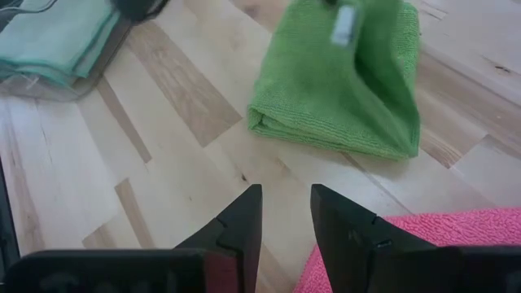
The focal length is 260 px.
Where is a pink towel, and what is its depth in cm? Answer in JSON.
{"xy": [487, 227], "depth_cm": 15.6}
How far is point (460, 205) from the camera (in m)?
0.178
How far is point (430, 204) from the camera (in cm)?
18.2
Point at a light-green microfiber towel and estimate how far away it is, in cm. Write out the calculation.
Pixel: (334, 102)
Endpoints: (257, 79), (413, 79)
Size in the image = 413 - 257 = 156 px
True size: about 12.9 cm
Depth = focal length * true size / size in the image = 260 * 12.9 / 156 = 21.5 cm
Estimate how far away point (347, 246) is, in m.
0.072
